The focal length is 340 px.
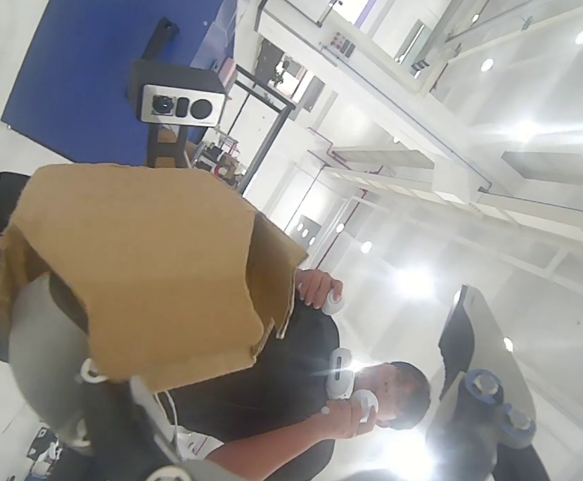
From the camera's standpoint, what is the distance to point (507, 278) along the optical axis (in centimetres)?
516.0

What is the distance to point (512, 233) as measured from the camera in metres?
5.283

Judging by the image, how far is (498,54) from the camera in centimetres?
546.6

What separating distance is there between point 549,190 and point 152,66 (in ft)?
19.903

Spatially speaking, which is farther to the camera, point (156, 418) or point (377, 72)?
point (377, 72)

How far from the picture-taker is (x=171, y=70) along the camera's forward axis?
25.4 centimetres

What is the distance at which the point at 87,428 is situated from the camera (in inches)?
2.68

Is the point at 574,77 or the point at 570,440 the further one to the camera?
the point at 574,77

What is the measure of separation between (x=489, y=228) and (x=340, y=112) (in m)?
3.865

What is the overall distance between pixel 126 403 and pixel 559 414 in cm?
545.6

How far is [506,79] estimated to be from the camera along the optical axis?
5.254 m

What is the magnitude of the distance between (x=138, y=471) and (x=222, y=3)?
0.673m

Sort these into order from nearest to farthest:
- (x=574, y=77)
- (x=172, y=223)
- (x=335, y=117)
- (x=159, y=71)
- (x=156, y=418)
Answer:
(x=156, y=418) < (x=172, y=223) < (x=159, y=71) < (x=574, y=77) < (x=335, y=117)

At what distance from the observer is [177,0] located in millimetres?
551

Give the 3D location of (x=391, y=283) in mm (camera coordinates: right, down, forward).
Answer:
(1951, 828, 6489)

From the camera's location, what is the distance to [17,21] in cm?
38.0

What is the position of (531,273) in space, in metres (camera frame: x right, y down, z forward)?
(3.630, 0.494, 4.901)

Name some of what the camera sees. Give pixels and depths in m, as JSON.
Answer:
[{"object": "carton", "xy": [141, 267], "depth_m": 0.086}]
